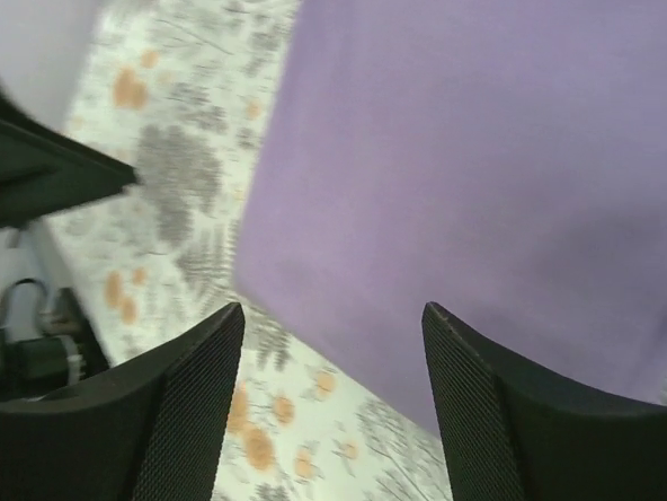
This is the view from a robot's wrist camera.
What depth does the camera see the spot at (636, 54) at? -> 18.0 centimetres.
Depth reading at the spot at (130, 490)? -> 7.1 centimetres.
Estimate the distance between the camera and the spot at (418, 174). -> 22.2 centimetres.
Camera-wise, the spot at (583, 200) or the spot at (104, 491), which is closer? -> The spot at (104, 491).
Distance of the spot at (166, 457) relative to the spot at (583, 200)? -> 17.7 centimetres.
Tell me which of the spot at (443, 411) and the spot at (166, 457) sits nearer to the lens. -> The spot at (166, 457).
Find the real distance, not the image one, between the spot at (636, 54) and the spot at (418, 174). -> 10.1 centimetres.
